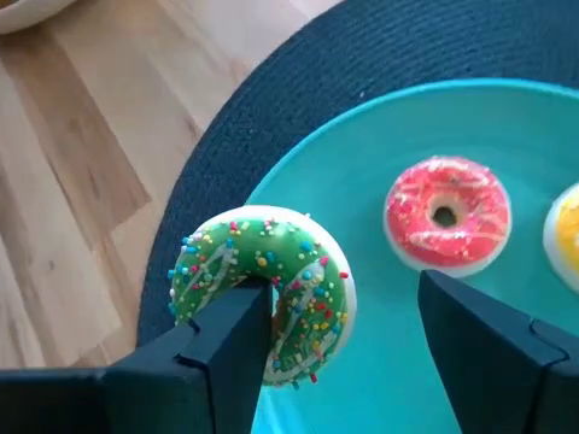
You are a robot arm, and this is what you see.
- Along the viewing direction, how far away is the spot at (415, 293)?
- 162 mm
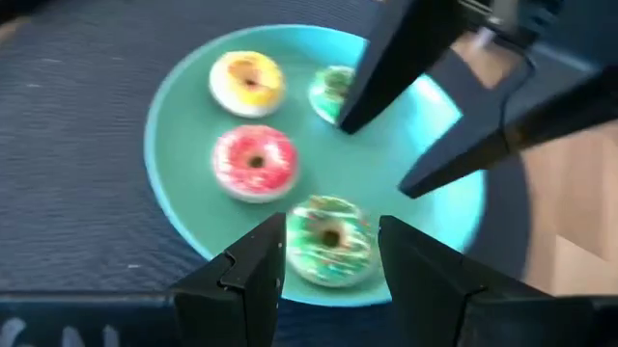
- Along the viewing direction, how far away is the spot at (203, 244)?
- 144 mm
